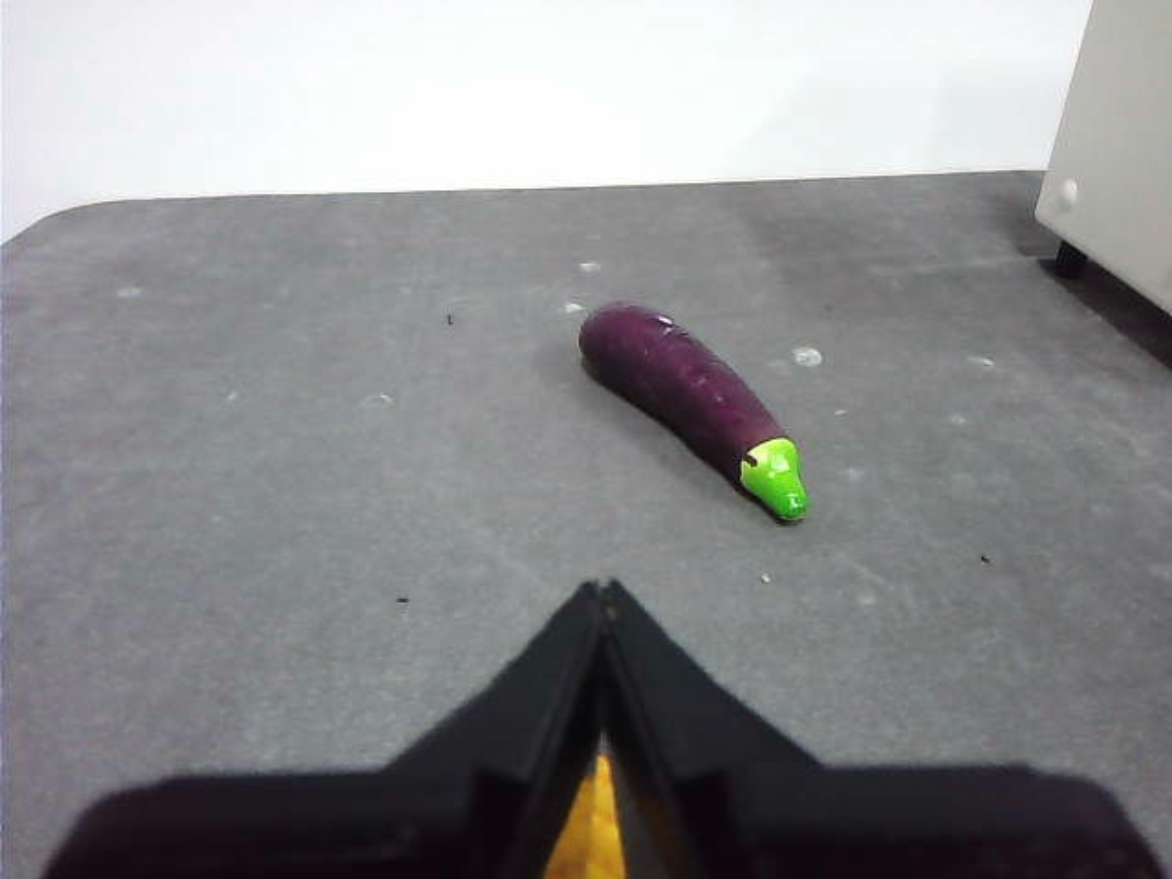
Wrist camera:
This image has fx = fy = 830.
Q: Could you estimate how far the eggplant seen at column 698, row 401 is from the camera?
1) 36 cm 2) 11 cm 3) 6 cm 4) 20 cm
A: 1
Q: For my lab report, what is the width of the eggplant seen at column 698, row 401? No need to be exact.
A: 4 cm.
